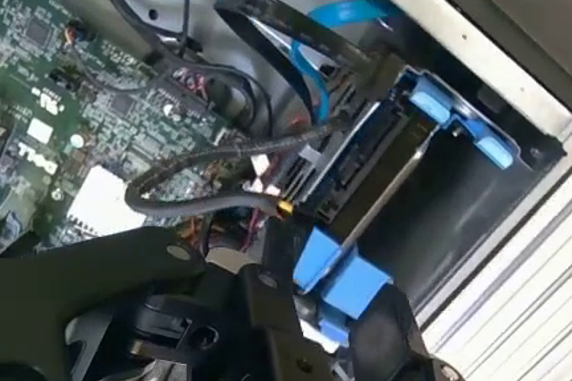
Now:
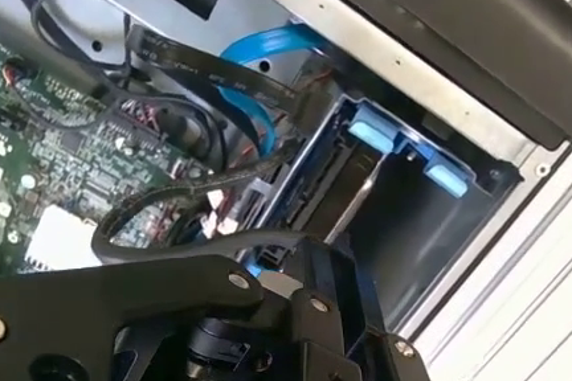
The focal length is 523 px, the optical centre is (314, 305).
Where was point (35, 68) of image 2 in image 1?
[93, 31]
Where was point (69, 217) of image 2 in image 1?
[113, 178]
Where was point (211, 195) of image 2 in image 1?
[255, 161]
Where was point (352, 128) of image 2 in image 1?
[413, 98]
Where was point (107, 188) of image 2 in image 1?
[151, 153]
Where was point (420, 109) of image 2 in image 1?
[478, 81]
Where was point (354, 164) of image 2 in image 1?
[409, 133]
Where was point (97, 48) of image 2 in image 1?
[153, 16]
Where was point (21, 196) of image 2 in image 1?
[68, 155]
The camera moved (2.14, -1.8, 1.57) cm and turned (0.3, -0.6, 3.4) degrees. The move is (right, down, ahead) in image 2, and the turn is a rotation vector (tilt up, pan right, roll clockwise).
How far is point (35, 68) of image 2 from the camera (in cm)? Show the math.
In image 1: (93, 31)
Lens distortion: small
Without the rotation = (93, 31) rotated by (-0.3, 0.6, -3.4) degrees = (84, 49)
Parallax in x = 84 − 35 = 49 px
Pixels from centre = 84 − 314 = -230 px
Depth = (focal length × move right − pixels from centre × move ahead) / parallax = (523 × 2.14 − (-230) × 1.57) / 49 = (1119.22 − (-361.1)) / 49 = 1480.32 / 49 = 30.2 cm
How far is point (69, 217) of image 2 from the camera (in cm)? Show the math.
In image 1: (113, 178)
Lens distortion: small
Without the rotation = (113, 178) rotated by (-0.3, 0.6, -3.4) degrees = (112, 193)
Parallax in x = 112 − 69 = 43 px
Pixels from centre = 112 − 314 = -202 px
Depth = (focal length × move right − pixels from centre × move ahead) / parallax = (523 × 2.14 − (-202) × 1.57) / 43 = (1119.22 − (-317.14)) / 43 = 1436.36 / 43 = 33.4 cm
